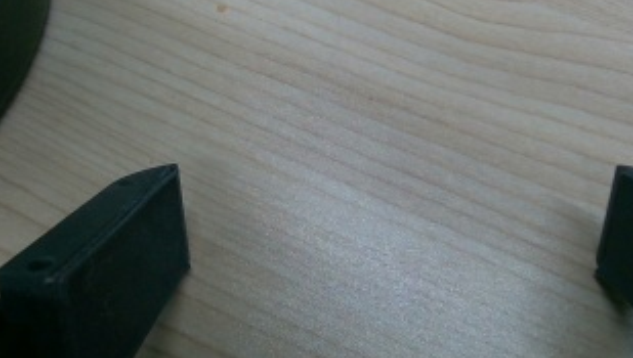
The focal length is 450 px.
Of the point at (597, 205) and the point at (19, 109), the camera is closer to the point at (597, 205).
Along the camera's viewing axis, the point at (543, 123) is 11.7 cm out.
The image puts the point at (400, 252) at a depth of 10.7 cm.
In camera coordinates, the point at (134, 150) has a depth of 12.3 cm.
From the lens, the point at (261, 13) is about 13.9 cm away.
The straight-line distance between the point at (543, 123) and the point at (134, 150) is 11.2 cm.
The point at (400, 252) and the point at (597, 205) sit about 5.2 cm from each other.
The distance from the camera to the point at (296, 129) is 12.2 cm.
